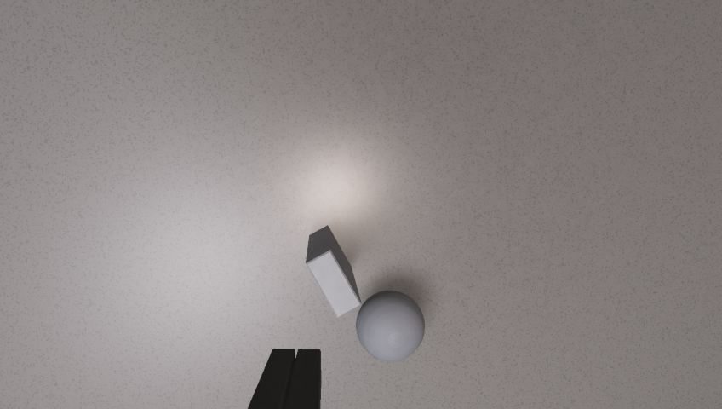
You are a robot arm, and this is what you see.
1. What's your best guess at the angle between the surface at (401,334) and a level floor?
about 12°
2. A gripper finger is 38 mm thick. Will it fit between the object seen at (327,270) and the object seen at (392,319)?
nope
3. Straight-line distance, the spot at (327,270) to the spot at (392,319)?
about 68 mm
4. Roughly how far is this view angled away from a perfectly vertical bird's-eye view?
about 9°
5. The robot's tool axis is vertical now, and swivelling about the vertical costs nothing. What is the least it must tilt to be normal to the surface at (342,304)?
about 0°
